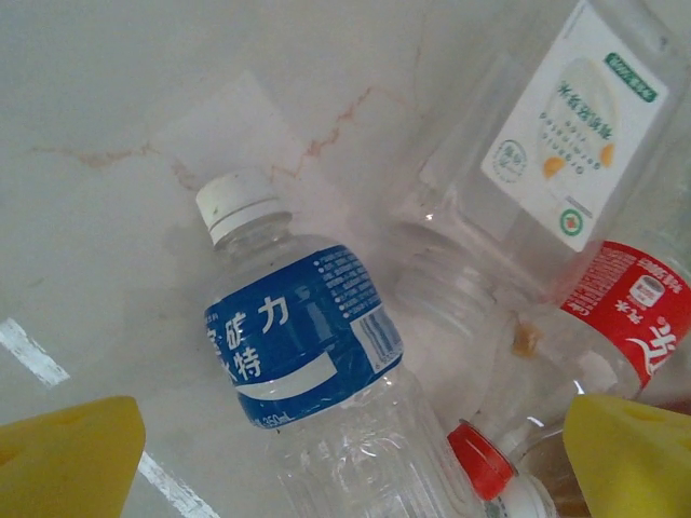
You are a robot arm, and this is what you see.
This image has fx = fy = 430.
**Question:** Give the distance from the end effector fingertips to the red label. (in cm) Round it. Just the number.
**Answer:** 15

